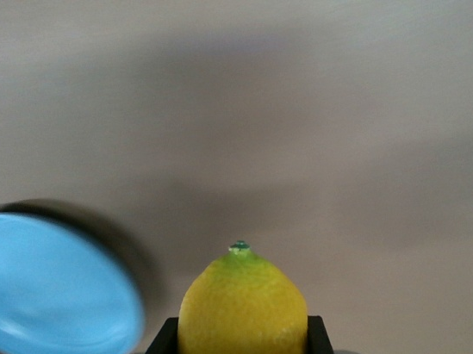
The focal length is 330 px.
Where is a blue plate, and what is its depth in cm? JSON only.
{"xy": [66, 309], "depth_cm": 34.1}
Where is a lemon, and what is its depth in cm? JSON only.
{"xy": [242, 316], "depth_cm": 13.1}
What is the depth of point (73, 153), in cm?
26.7
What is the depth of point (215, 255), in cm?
30.6
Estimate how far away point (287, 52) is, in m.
0.219
